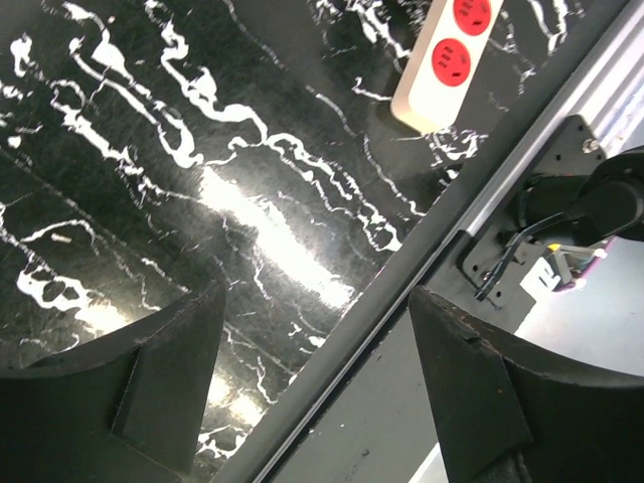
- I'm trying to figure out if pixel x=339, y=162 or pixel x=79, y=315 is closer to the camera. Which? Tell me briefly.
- Pixel x=79, y=315 is closer to the camera.
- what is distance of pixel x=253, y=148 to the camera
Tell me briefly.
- 29.2 cm.
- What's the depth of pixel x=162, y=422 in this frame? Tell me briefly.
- It's roughly 9.2 cm from the lens.
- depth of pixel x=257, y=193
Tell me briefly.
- 29.7 cm from the camera.
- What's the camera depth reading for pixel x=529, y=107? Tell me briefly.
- I'd say 38.3 cm.
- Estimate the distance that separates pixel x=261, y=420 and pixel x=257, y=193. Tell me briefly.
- I get 18.3 cm.
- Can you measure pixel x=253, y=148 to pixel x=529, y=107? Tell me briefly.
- Best guess: 27.9 cm.
